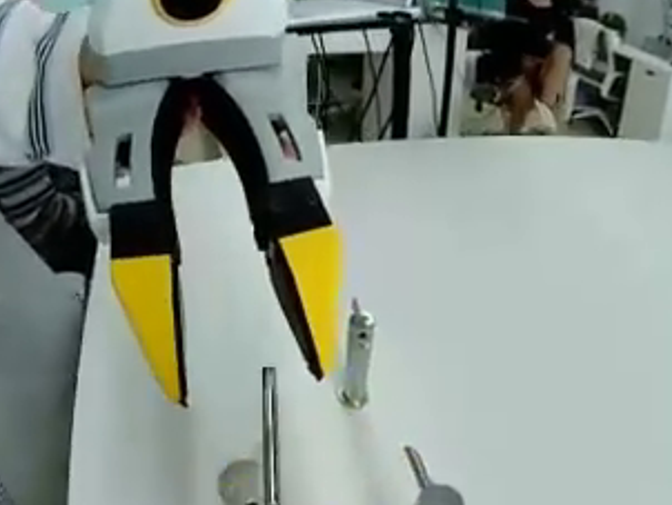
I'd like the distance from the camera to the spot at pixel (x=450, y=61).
183.8 centimeters.
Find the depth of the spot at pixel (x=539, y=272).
39.3 centimeters.
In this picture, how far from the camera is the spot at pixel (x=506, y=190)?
52.9 centimeters.
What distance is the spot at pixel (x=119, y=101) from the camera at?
16.6 centimeters.
